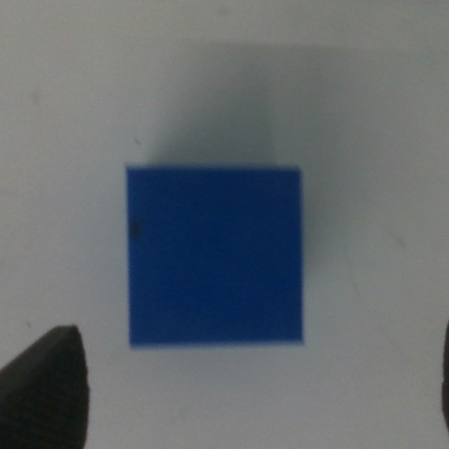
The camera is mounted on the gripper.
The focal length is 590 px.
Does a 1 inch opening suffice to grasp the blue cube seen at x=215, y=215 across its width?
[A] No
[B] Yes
A

